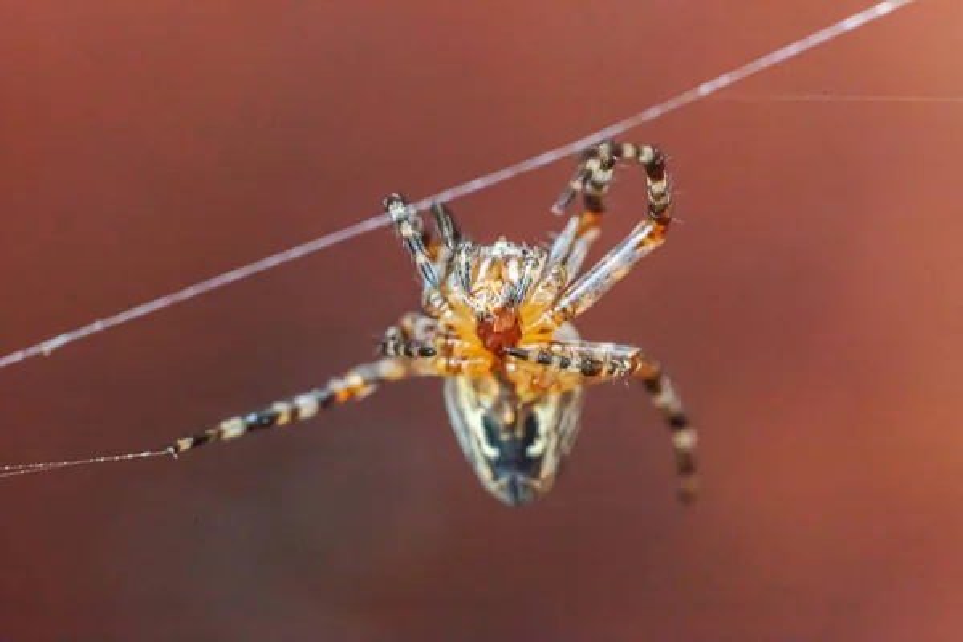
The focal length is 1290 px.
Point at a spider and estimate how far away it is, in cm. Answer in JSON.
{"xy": [509, 337], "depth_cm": 5.5}
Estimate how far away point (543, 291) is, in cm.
5.5
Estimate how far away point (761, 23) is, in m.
0.079
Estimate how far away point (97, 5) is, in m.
0.078
